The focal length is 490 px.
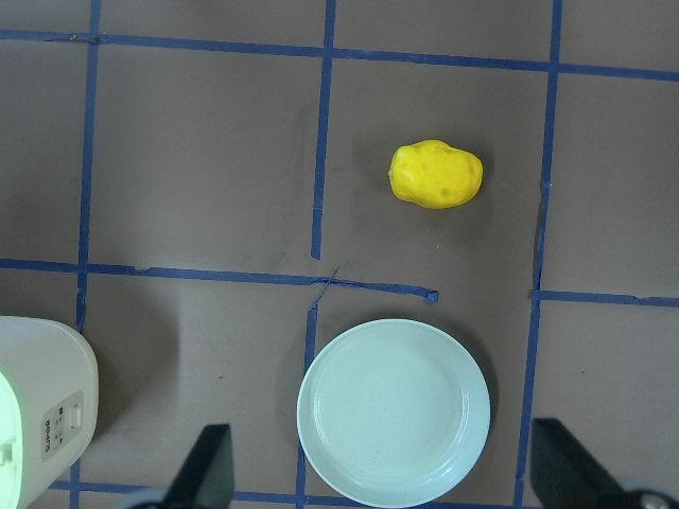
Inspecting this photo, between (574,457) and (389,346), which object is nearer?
(574,457)

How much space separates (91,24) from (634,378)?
687 millimetres

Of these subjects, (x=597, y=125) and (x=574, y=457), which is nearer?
(x=574, y=457)

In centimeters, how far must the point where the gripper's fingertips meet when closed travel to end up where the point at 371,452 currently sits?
39.7

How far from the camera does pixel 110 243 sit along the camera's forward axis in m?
0.52

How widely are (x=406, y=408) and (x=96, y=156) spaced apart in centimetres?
42.2

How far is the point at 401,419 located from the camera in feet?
1.72

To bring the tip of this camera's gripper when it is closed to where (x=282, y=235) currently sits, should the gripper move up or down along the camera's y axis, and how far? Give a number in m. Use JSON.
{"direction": "up", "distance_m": 0.076}

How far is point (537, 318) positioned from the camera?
1.724ft

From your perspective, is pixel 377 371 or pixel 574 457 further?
pixel 377 371

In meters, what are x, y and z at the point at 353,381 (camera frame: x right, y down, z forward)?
(0.008, 0.138, 0.519)

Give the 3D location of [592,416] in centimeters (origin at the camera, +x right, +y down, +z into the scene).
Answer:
(26.8, 18.0, 53.2)

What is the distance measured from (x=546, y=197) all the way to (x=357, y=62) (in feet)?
0.81

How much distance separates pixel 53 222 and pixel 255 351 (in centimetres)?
25.3

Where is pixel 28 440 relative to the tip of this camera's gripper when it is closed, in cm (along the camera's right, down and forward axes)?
(-25.6, 8.6, 21.6)

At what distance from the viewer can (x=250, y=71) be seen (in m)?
0.51

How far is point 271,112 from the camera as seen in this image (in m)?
0.51

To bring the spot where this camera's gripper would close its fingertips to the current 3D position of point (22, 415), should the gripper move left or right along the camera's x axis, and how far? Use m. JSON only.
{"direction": "left", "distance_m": 0.257}

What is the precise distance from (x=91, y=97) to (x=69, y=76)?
0.101 feet

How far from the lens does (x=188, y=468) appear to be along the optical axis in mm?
119

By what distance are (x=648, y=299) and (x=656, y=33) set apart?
0.922 feet

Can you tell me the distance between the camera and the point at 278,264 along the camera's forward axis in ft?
1.71

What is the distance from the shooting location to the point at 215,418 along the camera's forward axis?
0.53m

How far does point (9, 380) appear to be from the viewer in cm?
37.1

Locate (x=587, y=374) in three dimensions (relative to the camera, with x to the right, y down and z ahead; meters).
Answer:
(0.261, 0.134, 0.529)
